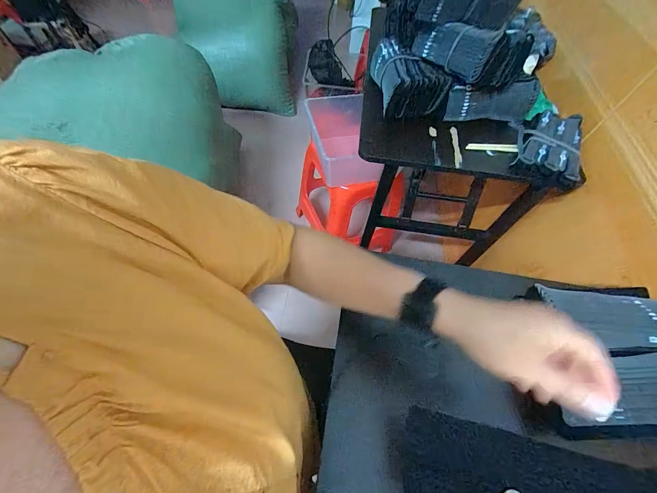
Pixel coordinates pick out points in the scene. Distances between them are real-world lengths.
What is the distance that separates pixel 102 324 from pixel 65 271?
0.036m

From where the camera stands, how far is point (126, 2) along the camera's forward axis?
2001 mm

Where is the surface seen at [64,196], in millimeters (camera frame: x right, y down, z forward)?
(-156, -29, 168)

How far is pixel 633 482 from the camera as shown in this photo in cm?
31.5

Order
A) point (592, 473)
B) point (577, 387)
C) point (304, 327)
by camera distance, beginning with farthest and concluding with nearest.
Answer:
1. point (304, 327)
2. point (592, 473)
3. point (577, 387)

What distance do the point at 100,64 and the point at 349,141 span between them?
2.706 ft

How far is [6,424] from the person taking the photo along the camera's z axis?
121mm

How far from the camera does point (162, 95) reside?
3.256 ft

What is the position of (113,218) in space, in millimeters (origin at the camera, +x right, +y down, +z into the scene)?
(-139, -18, 185)

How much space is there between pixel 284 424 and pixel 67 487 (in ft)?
0.529

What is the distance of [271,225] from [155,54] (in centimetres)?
92.1

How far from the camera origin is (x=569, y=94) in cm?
80.8

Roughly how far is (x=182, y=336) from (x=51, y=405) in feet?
0.234

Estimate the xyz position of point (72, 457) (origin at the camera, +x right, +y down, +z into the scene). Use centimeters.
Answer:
(-11.9, 9.8, 13.2)

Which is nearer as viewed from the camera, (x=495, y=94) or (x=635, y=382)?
(x=635, y=382)

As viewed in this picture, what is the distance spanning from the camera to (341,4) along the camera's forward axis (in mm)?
1935

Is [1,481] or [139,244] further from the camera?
[139,244]

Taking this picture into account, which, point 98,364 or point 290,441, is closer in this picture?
point 98,364

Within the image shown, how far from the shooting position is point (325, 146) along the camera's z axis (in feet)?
3.365

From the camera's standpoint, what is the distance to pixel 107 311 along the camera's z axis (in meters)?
0.166

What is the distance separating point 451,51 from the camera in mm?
592

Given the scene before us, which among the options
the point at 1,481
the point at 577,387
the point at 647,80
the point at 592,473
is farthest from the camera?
the point at 647,80

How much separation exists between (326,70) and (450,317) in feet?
4.089
